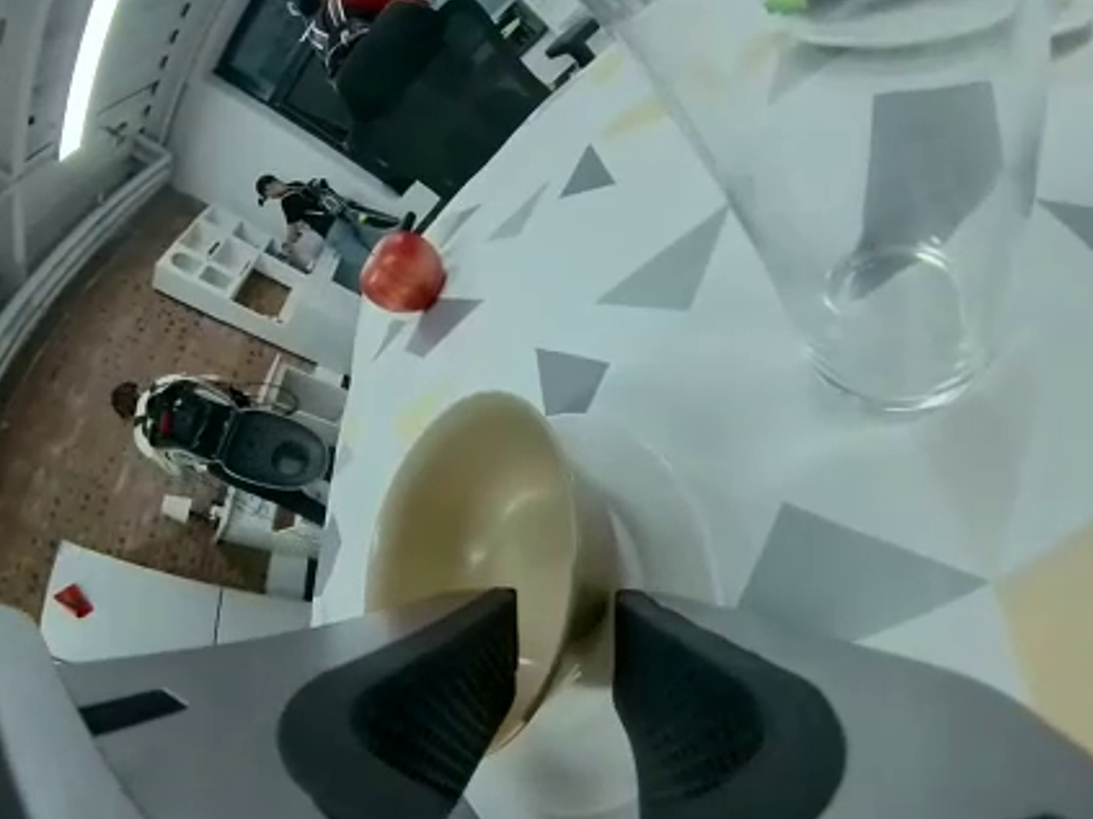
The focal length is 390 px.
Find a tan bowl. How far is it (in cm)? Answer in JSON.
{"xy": [471, 520], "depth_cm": 15.4}
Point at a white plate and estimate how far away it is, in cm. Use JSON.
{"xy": [673, 502], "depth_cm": 12.9}
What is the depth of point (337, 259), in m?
3.134
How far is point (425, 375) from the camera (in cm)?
31.1
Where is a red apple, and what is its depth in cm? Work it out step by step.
Location: (399, 275)
Edges: (388, 308), (423, 238)
Size in pixels = √((423 - 388)² + (308 - 238)²) = 78 px
Physical size ≈ 7.2 cm
Distance = focal length × physical size / size in pixels = 390 × 7.2 / 78 = 36.0 cm
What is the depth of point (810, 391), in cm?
11.1
